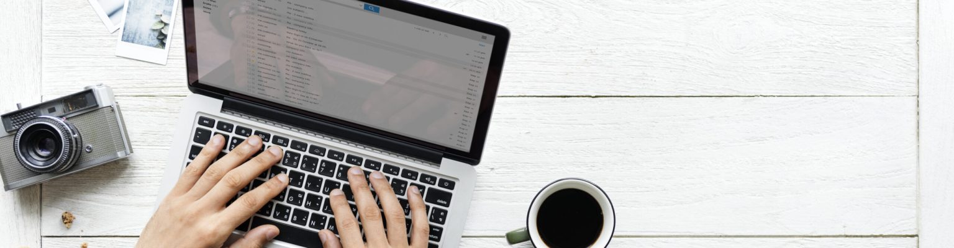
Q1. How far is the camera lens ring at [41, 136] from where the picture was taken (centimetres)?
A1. About 72.0 cm.

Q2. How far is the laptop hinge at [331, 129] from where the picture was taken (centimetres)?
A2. About 66.9 cm.

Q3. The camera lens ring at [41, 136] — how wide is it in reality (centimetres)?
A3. It's about 7.2 cm across.

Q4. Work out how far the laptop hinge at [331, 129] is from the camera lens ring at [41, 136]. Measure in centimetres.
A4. It comes to 32.5 cm.

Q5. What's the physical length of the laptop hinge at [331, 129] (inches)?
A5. Around 8.9 in long.

